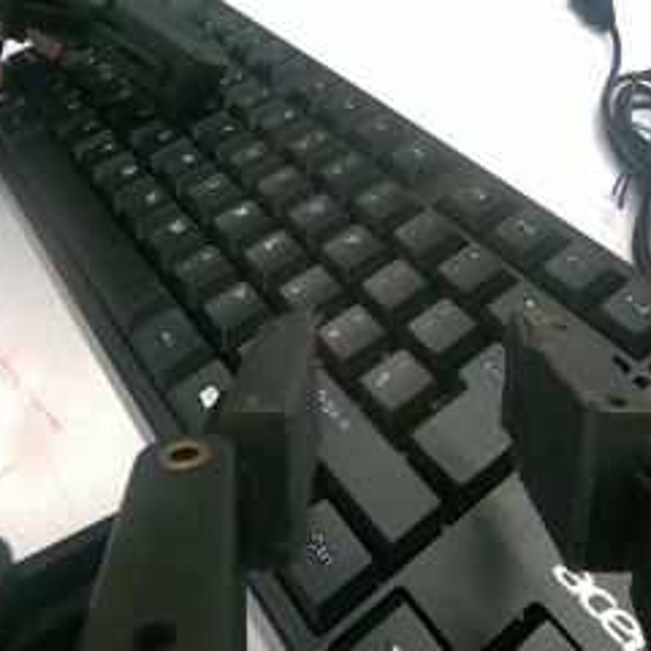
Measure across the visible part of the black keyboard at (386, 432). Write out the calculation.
True size ≈ 13.0 cm
Opposite edges: (268, 612), (537, 204)
Size in the image = √((537 − 268)² + (612 − 204)²) = 489 px
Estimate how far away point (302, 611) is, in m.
0.12
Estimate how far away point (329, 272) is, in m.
0.17
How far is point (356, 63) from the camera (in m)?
0.27
